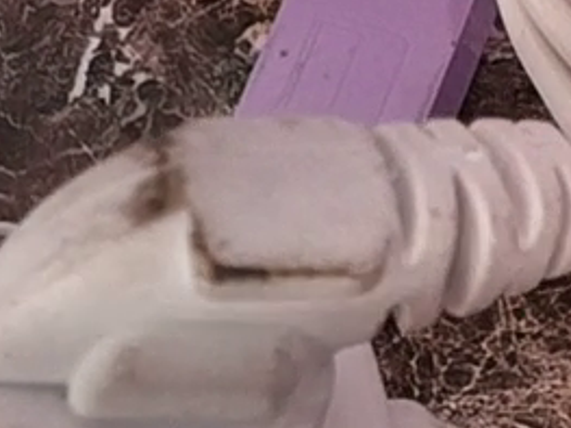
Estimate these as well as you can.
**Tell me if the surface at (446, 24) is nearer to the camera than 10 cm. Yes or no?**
No.

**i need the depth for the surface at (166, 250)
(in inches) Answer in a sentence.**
Relative to the camera, the surface at (166, 250) sits at a depth of 1.9 in.

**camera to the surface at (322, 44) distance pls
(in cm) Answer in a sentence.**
From where the picture was taken, the surface at (322, 44) is about 19.3 cm away.

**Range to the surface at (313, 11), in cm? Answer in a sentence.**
The surface at (313, 11) sits 19.5 cm from the camera.

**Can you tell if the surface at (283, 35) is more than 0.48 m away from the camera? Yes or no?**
No.

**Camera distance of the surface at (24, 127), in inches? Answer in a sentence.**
The surface at (24, 127) has a depth from the camera of 11.0 in.

